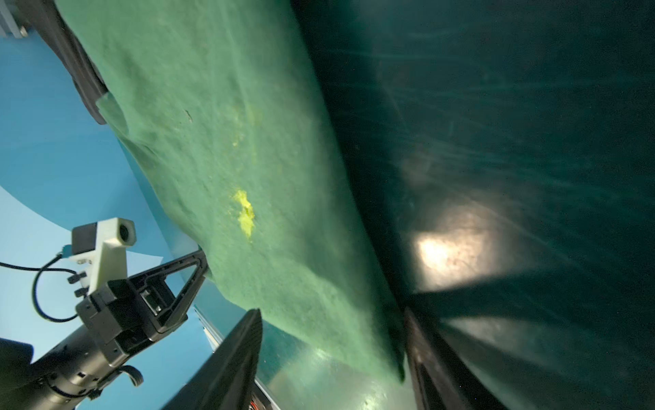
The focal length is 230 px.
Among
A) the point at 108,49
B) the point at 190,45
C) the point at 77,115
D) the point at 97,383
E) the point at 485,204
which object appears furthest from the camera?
the point at 77,115

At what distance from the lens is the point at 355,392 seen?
15.0 centimetres

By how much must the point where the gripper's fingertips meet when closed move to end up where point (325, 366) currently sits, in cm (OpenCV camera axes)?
(-0.1, 6.7, 7.3)

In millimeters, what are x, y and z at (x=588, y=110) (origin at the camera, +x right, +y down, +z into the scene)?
(50, -15, 44)

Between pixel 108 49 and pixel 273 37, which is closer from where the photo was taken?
pixel 273 37

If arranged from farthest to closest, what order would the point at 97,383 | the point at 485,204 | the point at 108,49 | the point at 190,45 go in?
the point at 97,383 > the point at 108,49 > the point at 190,45 > the point at 485,204

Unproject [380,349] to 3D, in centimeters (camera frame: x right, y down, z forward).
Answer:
(2.1, 6.0, 9.3)

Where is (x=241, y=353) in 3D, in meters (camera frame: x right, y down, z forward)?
(-0.028, 0.049, 0.075)

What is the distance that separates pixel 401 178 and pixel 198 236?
228 mm

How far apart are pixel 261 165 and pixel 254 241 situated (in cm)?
6.0

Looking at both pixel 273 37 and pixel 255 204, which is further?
pixel 255 204

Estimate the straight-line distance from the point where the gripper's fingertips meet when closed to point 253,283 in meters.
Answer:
0.085

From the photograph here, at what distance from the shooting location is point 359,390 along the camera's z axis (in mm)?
145

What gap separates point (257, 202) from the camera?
11.3cm

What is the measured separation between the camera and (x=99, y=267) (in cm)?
22.6

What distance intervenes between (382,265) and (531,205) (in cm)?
5.3

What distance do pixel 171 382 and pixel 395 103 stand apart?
3.003 ft

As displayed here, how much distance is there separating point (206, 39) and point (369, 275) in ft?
0.347

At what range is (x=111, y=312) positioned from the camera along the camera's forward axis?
204 mm

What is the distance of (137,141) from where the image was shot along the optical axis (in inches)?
7.63

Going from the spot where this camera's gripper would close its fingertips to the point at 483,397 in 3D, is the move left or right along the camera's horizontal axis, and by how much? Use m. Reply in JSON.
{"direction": "right", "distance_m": 0.039}

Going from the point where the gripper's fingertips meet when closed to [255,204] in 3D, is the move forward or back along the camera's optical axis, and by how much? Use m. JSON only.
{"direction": "forward", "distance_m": 0.022}

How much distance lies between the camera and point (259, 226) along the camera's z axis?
12.4 cm

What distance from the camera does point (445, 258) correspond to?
7.5cm

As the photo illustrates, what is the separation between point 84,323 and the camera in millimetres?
202

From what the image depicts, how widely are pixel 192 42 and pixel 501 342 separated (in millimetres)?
151

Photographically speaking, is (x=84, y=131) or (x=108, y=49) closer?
(x=108, y=49)
